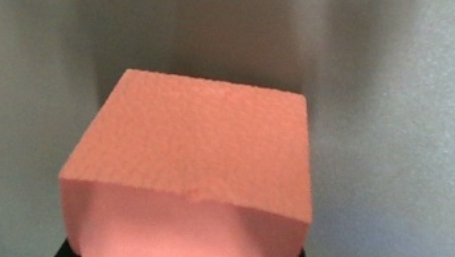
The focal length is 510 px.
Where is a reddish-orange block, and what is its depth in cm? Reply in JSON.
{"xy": [184, 180], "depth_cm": 12.2}
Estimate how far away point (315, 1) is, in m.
0.157
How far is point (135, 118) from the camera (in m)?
0.143
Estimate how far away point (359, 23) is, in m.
0.155
